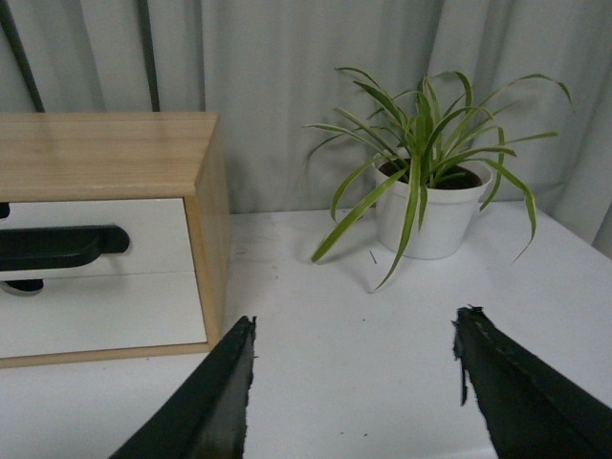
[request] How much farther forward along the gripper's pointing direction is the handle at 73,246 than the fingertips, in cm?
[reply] 18.8
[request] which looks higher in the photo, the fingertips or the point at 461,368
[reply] the fingertips
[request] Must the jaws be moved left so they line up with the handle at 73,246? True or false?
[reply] true
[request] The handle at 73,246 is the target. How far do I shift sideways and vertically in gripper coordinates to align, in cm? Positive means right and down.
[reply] -20.1, 9.4
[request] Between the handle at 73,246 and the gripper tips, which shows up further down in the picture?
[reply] the gripper tips
